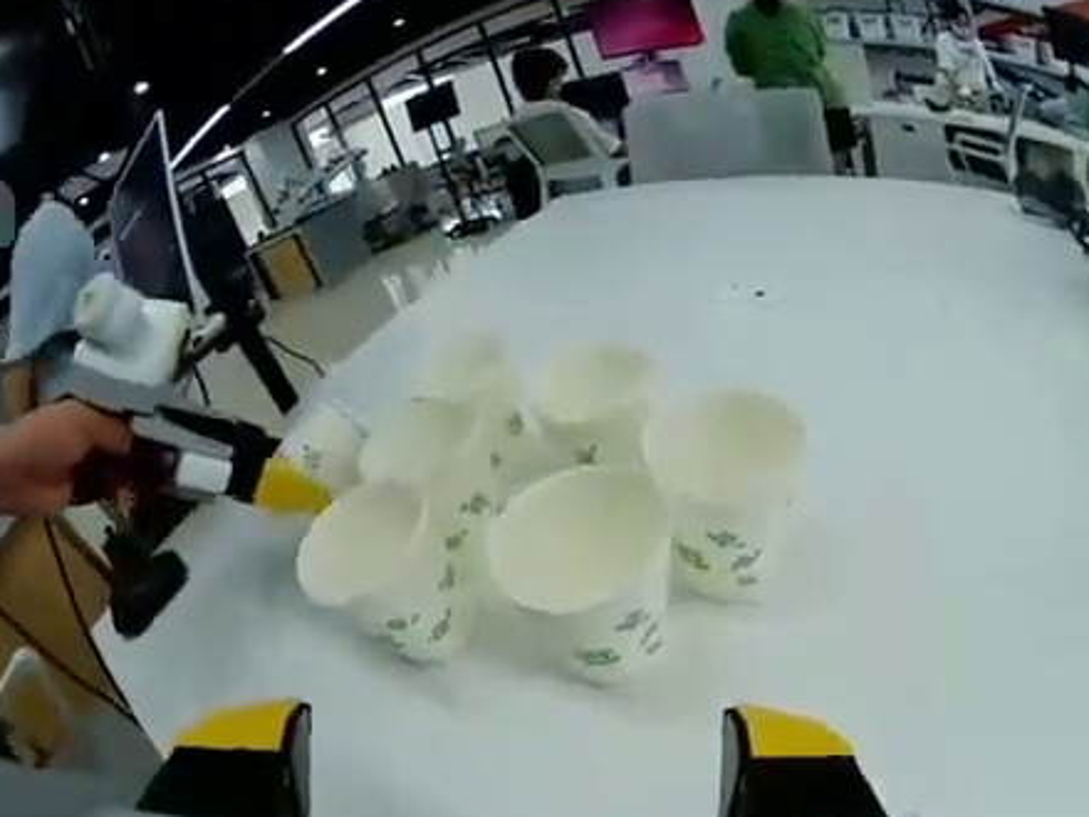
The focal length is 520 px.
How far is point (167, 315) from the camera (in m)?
0.255
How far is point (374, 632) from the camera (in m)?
0.238
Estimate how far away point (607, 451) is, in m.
0.263
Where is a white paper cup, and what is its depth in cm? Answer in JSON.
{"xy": [577, 548], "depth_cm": 20.4}
